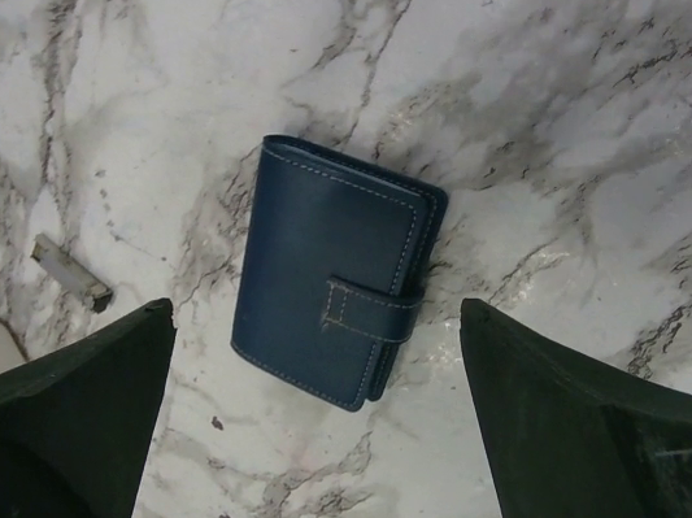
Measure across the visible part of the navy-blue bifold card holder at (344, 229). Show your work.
Real span ≈ 7.7 cm
Edge pixels: (245, 254), (421, 299)
Apparent span = √((421 - 245)² + (299 - 254)²) = 182 px
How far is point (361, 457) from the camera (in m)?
0.261
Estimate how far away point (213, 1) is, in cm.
20.5
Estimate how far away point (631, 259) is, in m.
0.177
